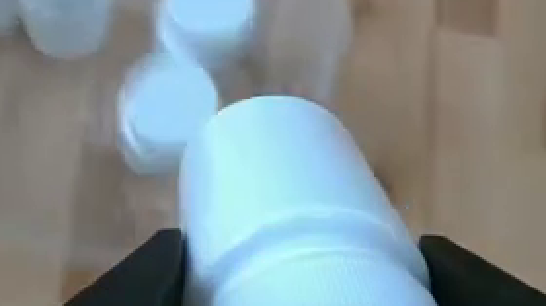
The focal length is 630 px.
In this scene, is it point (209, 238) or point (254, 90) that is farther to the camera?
point (254, 90)

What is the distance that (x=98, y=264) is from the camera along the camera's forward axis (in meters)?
0.30

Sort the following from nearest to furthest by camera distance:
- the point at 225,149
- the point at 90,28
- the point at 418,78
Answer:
the point at 225,149 → the point at 90,28 → the point at 418,78

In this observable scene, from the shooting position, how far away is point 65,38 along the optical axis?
0.928 ft

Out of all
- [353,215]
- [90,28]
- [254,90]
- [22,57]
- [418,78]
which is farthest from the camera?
[418,78]

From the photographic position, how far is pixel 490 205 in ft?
1.16

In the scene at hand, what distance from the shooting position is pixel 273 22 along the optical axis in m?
0.34

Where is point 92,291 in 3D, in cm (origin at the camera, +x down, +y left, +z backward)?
(1.8, 2.3, -8.0)

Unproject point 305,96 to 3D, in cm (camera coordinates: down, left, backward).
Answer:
(-3.0, -1.7, -33.8)

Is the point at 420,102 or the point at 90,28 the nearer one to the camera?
the point at 90,28

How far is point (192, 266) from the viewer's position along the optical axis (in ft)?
0.31

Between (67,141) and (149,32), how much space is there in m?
0.07

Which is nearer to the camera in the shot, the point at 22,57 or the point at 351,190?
the point at 351,190

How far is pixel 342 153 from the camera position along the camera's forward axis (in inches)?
4.48

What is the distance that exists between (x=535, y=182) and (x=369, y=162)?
10.0 cm

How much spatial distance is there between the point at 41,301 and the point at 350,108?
0.602 feet

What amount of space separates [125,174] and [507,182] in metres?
0.21

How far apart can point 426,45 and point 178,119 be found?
0.591 ft

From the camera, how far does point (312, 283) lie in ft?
0.26

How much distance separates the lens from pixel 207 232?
9.6 cm

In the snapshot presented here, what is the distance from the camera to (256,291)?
0.08 meters

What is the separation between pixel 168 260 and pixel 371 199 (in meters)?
0.03

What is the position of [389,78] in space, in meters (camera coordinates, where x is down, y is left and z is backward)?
(-0.041, -0.064, -0.352)
